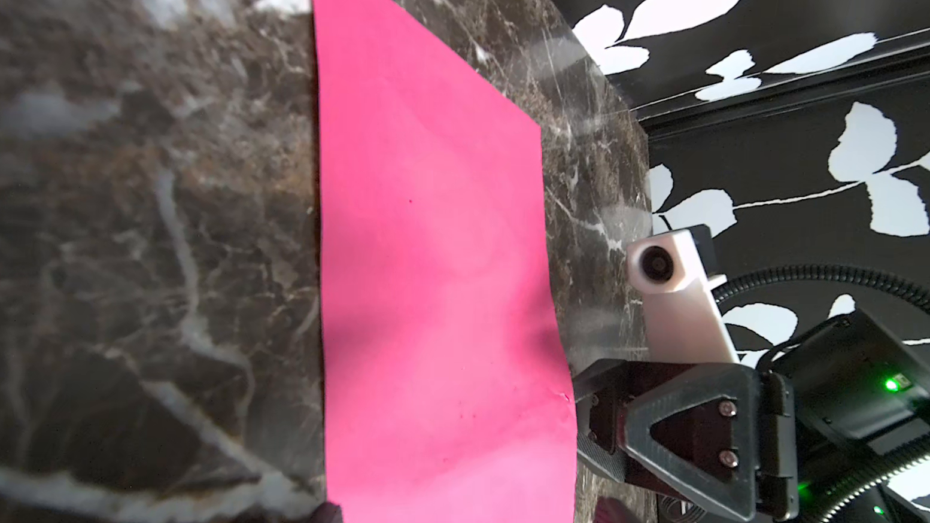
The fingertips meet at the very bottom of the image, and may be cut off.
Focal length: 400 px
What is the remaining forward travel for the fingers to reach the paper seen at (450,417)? 4.3 cm
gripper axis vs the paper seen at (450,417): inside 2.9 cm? Yes
